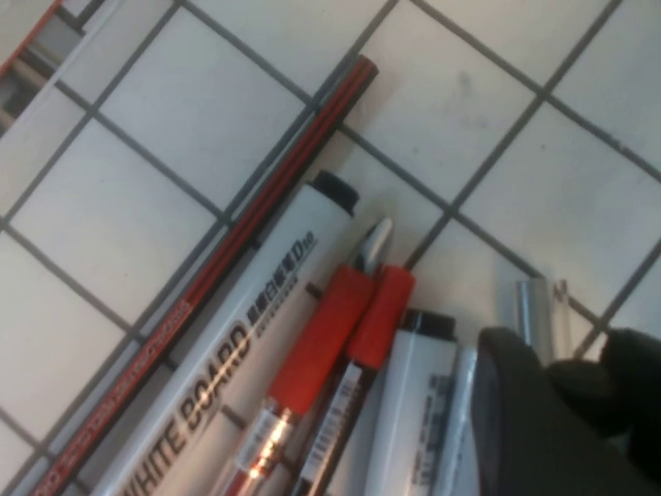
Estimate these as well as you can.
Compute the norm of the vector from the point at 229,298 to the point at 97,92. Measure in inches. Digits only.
2.9
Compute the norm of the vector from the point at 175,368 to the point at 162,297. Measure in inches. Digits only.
0.8
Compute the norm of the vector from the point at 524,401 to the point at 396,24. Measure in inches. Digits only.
4.8
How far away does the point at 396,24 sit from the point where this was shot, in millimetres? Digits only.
177
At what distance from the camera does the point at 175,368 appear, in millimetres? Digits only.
169
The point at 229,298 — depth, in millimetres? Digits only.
160
